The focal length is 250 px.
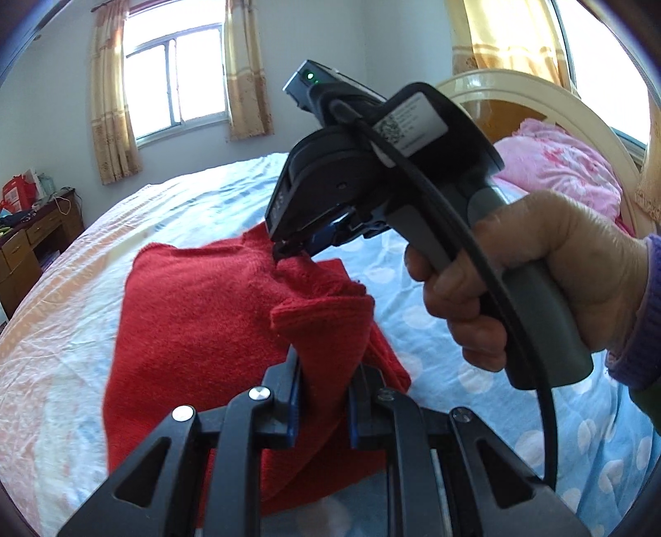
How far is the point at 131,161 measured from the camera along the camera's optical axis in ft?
4.718

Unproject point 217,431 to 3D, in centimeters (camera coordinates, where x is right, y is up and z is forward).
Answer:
(-3.3, -4.7, 6.4)

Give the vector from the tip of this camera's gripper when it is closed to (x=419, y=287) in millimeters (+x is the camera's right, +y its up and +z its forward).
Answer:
(97, 29, 112)

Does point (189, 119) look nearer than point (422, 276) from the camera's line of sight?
No

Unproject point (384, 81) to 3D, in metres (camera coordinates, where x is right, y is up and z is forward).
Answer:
(0.537, 1.742, 1.648)

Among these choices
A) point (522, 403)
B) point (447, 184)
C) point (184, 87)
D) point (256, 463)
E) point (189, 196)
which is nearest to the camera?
point (256, 463)

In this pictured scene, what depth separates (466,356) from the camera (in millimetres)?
101

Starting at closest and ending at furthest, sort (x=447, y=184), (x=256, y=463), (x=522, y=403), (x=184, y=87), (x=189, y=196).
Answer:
(x=256, y=463), (x=447, y=184), (x=522, y=403), (x=189, y=196), (x=184, y=87)

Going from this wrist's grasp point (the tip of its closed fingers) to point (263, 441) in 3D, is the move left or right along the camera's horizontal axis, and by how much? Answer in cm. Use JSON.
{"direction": "left", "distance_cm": 1.8}

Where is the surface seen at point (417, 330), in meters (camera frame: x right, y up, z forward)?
(0.078, -0.040, 0.196)

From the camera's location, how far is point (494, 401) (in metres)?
0.130

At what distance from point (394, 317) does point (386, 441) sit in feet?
0.506

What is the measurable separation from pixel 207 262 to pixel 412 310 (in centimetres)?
19.1

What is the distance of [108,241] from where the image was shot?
16.25 inches

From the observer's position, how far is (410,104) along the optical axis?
7.2cm

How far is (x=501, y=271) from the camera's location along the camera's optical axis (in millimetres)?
81

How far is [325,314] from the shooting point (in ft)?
0.266

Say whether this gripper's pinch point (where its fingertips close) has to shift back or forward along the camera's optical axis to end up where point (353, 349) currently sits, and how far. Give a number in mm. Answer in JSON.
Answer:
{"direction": "back", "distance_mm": 46}

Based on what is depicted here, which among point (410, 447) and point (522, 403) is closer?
point (410, 447)

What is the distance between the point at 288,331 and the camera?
82mm

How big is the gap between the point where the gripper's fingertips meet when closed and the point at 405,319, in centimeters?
10.6

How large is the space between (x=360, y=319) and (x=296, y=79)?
6.08 inches

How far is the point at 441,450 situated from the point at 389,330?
0.141 metres

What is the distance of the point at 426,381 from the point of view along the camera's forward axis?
0.155 metres

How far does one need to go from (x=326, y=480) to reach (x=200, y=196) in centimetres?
70.6

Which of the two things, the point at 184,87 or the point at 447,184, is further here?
the point at 184,87

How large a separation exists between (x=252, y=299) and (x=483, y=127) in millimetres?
1554
